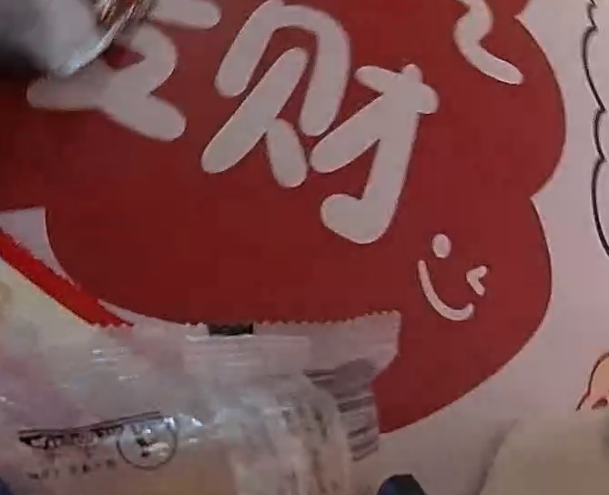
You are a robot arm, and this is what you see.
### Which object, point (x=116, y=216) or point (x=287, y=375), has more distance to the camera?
point (x=116, y=216)

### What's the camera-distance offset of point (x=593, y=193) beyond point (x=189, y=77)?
0.044 meters

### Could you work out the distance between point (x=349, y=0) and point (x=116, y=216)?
0.118 meters

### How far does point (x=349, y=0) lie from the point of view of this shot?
0.192 meters

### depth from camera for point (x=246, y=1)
0.178 meters

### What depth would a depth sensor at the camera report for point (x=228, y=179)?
0.158 meters

